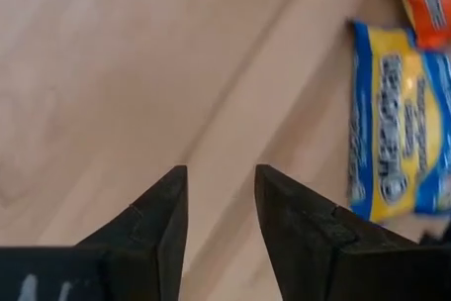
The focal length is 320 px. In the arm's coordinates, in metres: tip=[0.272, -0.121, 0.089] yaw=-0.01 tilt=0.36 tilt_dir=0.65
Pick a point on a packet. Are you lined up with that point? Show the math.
Packet: pixel (423, 119)
Spot straight below the gripper: (166, 138)
Error right in the image ~ 0.164 m
Error up in the image ~ 0.010 m
Image right, in the arm's axes = (cos(yaw), sin(yaw)) = (cos(-0.01), sin(-0.01)) = (1.000, -0.010)
Image up, in the arm's axes = (-sin(yaw), cos(yaw)) = (0.010, 1.000)
Move = error right * image right + error up * image up = 0.164 * (1.000, -0.010) + 0.010 * (0.010, 1.000) = (0.164, 0.008) m
Target = tip + move = (0.272, -0.121) + (0.164, 0.008) = (0.436, -0.113) m
Distance to move = sqrt(0.164**2 + 0.008**2) = 0.164 m
Lined up (within 0.02 m)? 0.164 >= 0.02, so no
